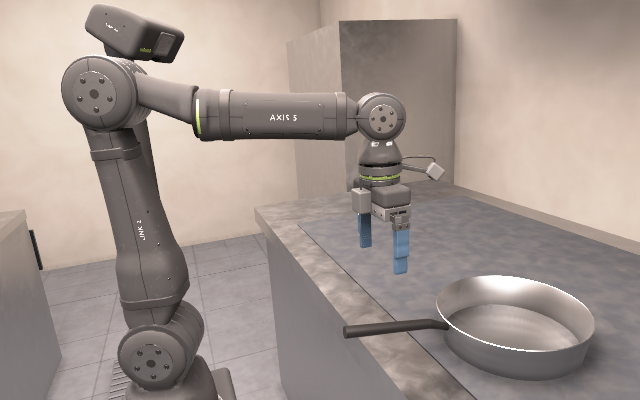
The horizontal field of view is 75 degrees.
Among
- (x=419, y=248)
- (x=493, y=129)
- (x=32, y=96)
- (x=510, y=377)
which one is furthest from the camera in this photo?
(x=32, y=96)

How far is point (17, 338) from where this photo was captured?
1.889m

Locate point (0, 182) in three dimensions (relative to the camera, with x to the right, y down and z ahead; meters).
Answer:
(-2.620, -0.144, 3.433)

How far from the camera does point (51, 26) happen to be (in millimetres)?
3308

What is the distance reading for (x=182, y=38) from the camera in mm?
819

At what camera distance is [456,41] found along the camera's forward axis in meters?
2.243

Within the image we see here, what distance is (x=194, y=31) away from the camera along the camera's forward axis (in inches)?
144.22

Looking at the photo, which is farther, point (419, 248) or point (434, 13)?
point (434, 13)

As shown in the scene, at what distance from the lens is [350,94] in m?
2.108

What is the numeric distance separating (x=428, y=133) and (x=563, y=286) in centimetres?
142.2

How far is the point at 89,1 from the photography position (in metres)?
3.355

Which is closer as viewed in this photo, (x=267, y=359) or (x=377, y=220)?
(x=377, y=220)

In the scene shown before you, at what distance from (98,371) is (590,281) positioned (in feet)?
7.796

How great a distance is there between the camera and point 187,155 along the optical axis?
388.3 cm

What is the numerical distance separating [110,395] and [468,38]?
2.549 meters

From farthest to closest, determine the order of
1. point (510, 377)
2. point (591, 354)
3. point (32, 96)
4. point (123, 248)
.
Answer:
1. point (32, 96)
2. point (591, 354)
3. point (510, 377)
4. point (123, 248)

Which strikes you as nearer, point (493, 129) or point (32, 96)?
point (493, 129)

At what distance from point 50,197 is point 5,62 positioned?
1.107 meters

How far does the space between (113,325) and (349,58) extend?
223.7 centimetres

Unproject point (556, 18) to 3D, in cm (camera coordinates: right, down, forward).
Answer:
(94.4, -72.5, 167.2)

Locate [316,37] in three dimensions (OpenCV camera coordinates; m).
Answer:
(-0.019, -0.897, 2.310)

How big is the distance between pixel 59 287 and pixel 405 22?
10.589 feet

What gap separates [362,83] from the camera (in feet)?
6.944
